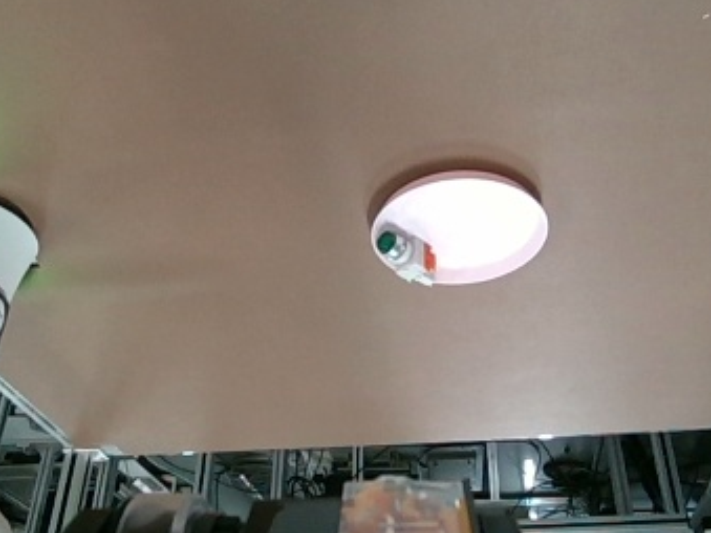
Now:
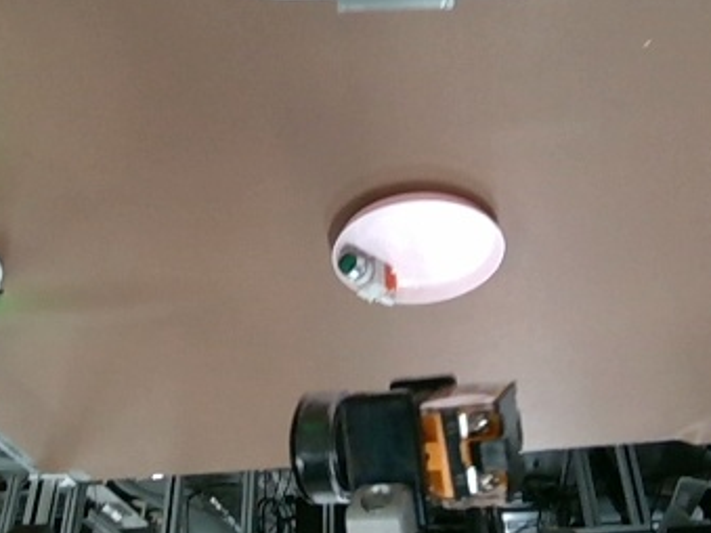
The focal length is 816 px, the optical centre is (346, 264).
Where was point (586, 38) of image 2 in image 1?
[642, 10]
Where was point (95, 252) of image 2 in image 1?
[131, 227]
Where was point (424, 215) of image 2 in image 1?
[467, 193]
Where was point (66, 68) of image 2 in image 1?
[104, 38]
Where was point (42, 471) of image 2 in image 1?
[76, 445]
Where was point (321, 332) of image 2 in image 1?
[357, 312]
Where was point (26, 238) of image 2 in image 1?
[62, 211]
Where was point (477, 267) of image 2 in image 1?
[519, 248]
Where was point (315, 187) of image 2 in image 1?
[355, 164]
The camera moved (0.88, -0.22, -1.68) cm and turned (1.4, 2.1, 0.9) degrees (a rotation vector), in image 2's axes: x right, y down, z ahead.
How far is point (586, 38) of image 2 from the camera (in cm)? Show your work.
In image 1: (642, 10)
Lens distortion: small
Without the rotation = (642, 10) rotated by (-1.4, -2.1, -0.9) degrees = (603, 30)
Parallax in x = 603 - 586 = 17 px
Pixels from centre = 603 - 346 = 257 px
Depth = (focal length · move right - pixels from centre · move ahead) / parallax = (816 · 0.88 - 257 · (-1.68)) / 17 = (718.08 - (-431.76)) / 17 = 1149.84 / 17 = 67.6 cm
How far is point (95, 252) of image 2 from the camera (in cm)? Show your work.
In image 1: (131, 227)
Lens distortion: small
Without the rotation = (131, 227) rotated by (-1.4, -2.1, -0.9) degrees = (98, 250)
Parallax in x = 98 - 95 = 3 px, too small to triangulate
Depth by eye ≈ 89.8 cm
